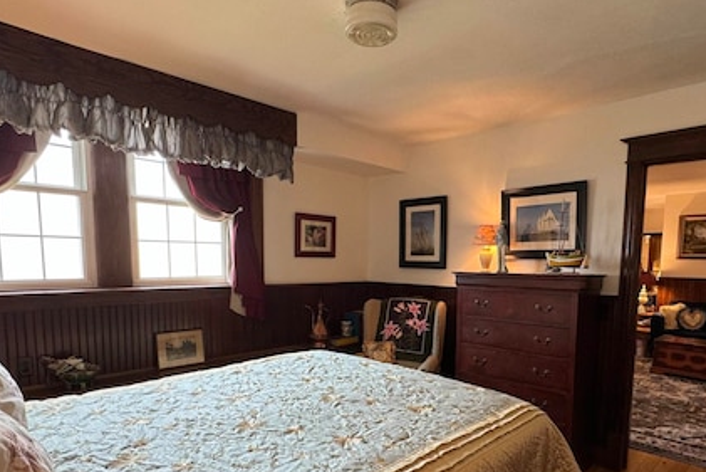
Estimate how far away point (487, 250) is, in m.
3.61
